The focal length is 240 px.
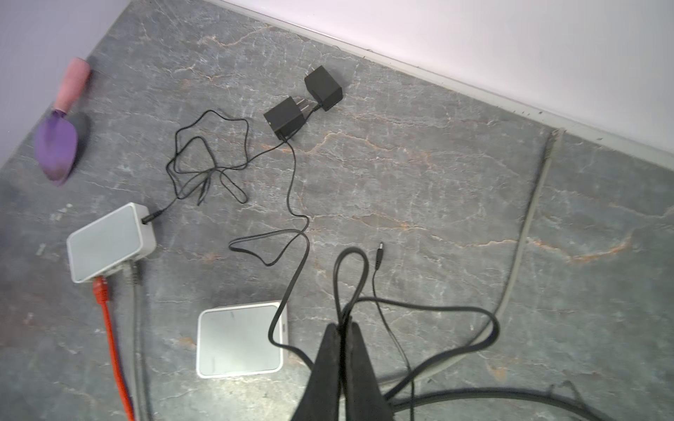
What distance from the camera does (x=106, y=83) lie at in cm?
42.2

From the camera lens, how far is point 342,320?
0.333 ft

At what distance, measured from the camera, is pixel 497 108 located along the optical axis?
339mm

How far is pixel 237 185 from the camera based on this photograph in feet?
1.147

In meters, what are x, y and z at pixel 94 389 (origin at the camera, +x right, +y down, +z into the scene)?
(-0.315, 0.225, 0.302)

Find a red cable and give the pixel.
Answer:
(115, 346)

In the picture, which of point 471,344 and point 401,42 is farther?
point 401,42

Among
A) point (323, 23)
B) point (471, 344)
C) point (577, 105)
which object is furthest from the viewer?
point (323, 23)

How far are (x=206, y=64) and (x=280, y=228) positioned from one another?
0.309m

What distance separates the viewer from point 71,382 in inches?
12.11

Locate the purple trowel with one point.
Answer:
(58, 145)

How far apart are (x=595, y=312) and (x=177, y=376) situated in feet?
1.659

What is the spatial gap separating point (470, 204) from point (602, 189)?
0.164m

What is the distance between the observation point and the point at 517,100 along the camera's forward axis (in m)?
0.337

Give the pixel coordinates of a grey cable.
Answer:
(137,346)

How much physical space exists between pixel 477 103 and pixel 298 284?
1.140ft

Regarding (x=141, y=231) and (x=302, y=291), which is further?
(x=141, y=231)

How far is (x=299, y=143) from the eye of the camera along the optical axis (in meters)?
0.356

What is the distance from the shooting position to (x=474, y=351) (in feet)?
0.892

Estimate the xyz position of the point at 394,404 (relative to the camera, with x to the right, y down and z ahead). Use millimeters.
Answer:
(60, 214, 267)
